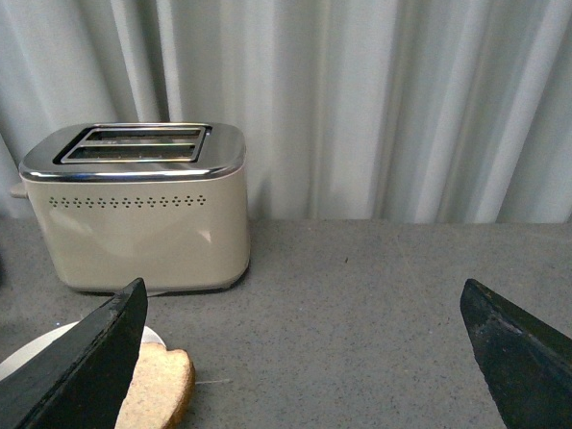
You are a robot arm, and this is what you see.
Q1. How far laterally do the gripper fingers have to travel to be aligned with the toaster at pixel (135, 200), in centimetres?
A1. Left by 14.7 centimetres.

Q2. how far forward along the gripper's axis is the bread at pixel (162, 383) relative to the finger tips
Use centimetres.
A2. ~14.5 centimetres.

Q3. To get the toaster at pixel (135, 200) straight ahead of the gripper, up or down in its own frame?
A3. Down.

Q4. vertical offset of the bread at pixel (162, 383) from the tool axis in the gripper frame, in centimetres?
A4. Down by 25.0 centimetres.

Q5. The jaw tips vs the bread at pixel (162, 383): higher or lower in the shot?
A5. Higher.

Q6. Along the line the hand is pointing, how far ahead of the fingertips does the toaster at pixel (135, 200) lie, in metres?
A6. ~0.277 metres.

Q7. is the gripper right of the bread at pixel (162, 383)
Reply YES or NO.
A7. YES.

